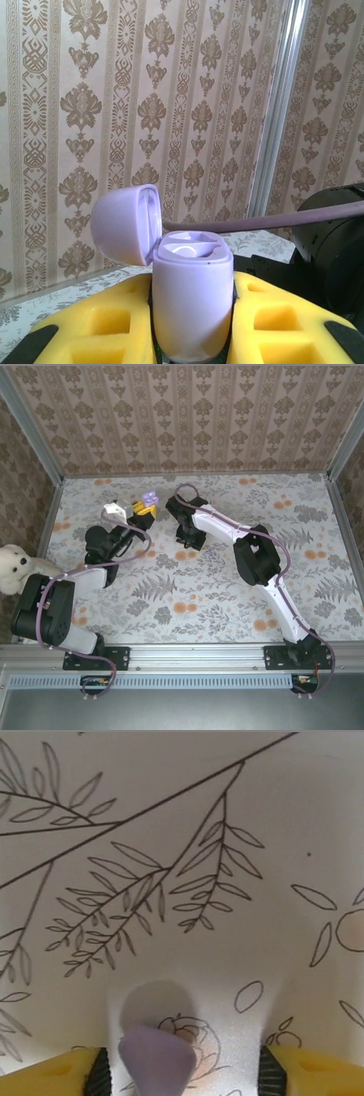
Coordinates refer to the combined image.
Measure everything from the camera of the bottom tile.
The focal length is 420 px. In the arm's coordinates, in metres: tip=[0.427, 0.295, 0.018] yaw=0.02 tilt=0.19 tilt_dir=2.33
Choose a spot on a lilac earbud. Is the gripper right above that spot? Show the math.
Lilac earbud: pixel (154, 1073)
Going straight down, the gripper lands at: (185, 1065)
Offset right in the picture: about -0.005 m
Offset up in the picture: about 0.006 m
Picture right, in the arm's axes = (cos(yaw), sin(yaw)) = (cos(0.02), sin(0.02)) = (1.000, 0.020)
Picture up, in the arm's axes = (-sin(yaw), cos(yaw)) = (-0.020, 1.000)
Move = offset right * picture right + offset up * picture up = -0.005 * (1.000, 0.020) + 0.006 * (-0.020, 1.000) = (-0.005, 0.006) m
Goal = tip + move = (0.427, 0.295) + (-0.005, 0.006) = (0.422, 0.301) m
Distance to move = sqrt((-0.005)^2 + 0.006^2) = 0.008 m
Lined up (within 0.02 m)? 0.008 < 0.02, so yes
